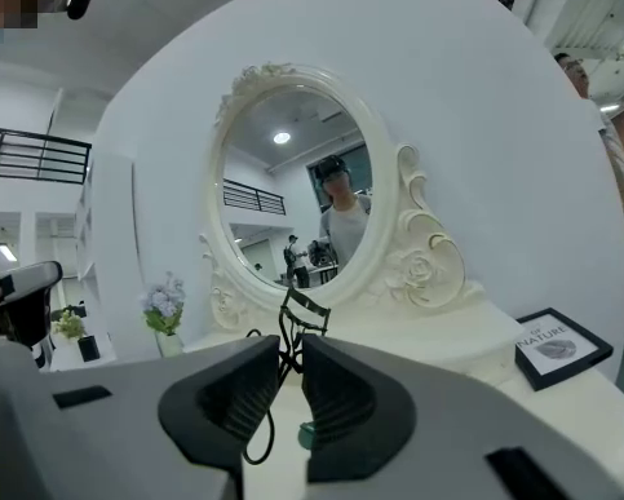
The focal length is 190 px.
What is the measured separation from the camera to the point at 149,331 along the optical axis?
0.814 meters

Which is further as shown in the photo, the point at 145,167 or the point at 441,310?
the point at 145,167

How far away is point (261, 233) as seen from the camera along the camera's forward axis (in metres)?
0.533

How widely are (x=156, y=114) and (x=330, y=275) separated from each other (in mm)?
1256

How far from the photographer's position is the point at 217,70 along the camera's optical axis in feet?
1.735

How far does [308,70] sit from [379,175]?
33.1 cm

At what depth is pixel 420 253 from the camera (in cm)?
33.6

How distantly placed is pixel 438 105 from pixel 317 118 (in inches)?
11.22

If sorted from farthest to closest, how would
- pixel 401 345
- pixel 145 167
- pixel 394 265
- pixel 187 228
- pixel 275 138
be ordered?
1. pixel 145 167
2. pixel 187 228
3. pixel 275 138
4. pixel 394 265
5. pixel 401 345

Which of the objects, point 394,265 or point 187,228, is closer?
point 394,265

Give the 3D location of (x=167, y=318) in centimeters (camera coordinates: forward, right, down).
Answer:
(46.7, -41.6, 20.6)

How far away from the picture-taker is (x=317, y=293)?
41.9 centimetres

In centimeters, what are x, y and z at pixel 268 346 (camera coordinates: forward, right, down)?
(9.1, -2.1, 4.9)

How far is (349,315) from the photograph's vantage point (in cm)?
40.3

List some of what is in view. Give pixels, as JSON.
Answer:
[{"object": "black eyelash curler", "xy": [302, 313]}]

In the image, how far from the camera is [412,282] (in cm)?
33.8

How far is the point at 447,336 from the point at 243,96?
749 millimetres

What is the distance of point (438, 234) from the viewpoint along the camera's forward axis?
0.325m
